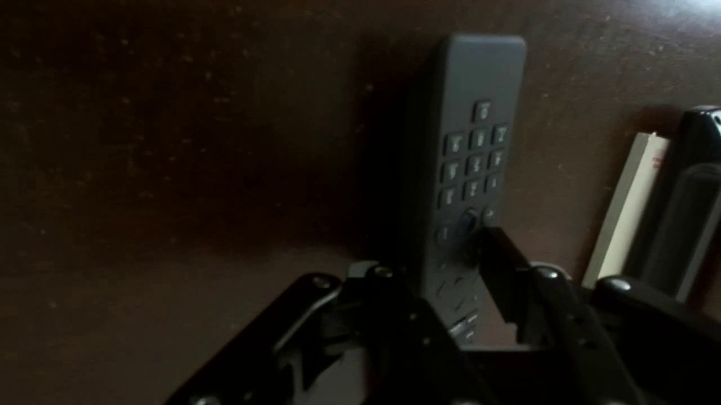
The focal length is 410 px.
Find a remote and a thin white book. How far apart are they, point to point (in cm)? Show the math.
Remote: pixel (464, 90), depth ~ 13.5 cm
Thin white book: pixel (646, 153), depth ~ 23.1 cm
Gap in the image plane ~ 12.6 cm
Depth gap = 23.1 - 13.5 = 9.6 cm
Total distance = sqrt(gap in the image plane**2 + depth gap**2) = sqrt(12.6**2 + 9.6**2) = 15.8 cm
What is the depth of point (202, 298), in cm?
14.7
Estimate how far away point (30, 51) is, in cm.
10.5
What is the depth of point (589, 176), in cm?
22.5
